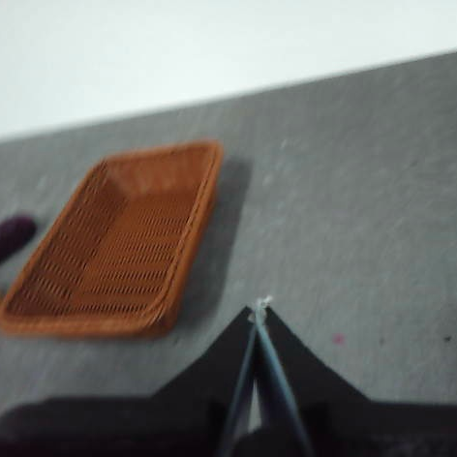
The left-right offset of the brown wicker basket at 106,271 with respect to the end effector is 18.4 centimetres to the left.
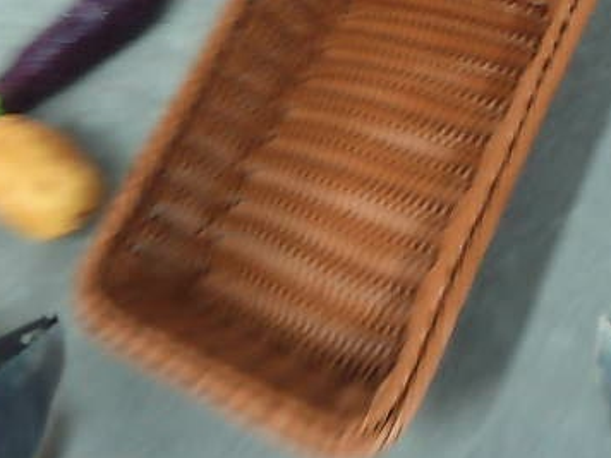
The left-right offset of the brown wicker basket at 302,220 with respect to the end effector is 2.4 centimetres to the left.
